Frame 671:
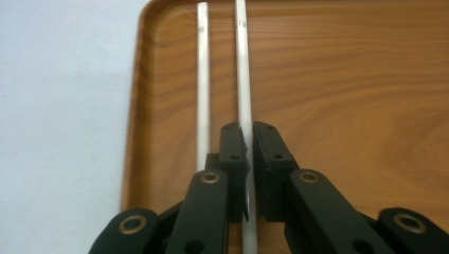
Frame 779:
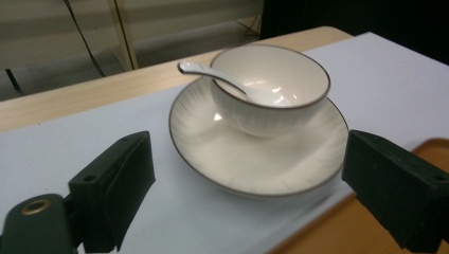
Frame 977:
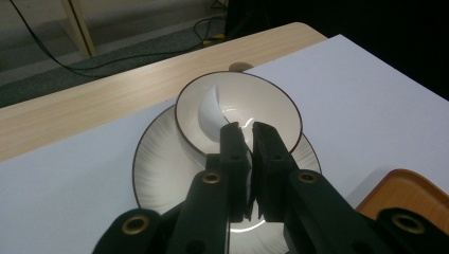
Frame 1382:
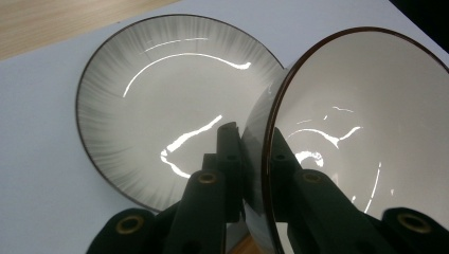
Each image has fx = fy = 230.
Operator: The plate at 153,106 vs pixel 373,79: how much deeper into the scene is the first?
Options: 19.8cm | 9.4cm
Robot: 9.4cm
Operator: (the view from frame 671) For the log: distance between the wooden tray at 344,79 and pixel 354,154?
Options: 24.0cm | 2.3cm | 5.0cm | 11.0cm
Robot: 5.0cm
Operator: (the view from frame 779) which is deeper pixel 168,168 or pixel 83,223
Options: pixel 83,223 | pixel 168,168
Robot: pixel 168,168
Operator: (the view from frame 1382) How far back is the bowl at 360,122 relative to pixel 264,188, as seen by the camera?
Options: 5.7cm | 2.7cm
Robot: 5.7cm
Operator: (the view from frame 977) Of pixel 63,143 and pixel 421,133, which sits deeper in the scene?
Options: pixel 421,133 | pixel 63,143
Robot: pixel 421,133
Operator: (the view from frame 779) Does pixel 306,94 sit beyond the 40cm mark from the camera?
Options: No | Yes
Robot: No
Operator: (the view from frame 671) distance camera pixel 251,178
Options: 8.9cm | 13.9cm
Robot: 8.9cm
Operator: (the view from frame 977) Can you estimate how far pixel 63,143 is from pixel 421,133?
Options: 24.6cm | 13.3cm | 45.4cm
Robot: 45.4cm
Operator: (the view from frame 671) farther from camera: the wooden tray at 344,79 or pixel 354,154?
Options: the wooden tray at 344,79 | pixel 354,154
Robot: the wooden tray at 344,79
